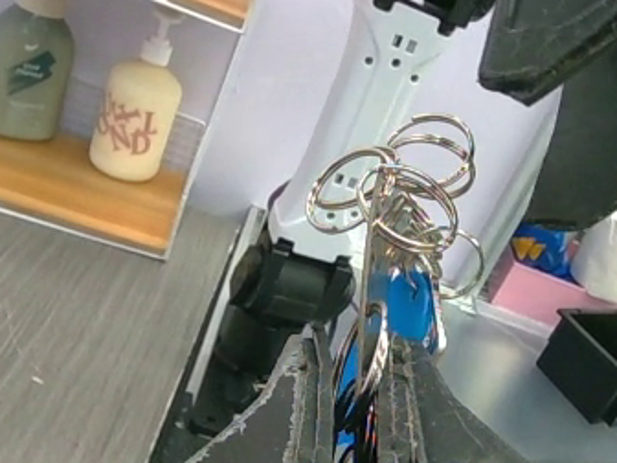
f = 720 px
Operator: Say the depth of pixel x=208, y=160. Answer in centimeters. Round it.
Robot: approx. 90 cm
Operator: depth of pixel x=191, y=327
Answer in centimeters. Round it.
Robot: approx. 67 cm
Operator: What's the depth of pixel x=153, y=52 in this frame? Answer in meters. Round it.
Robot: approx. 0.79 m
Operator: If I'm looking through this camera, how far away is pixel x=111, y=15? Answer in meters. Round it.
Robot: approx. 0.81 m
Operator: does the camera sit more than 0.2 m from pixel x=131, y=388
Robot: yes
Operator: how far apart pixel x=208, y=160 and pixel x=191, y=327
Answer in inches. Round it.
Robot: approx. 11 in
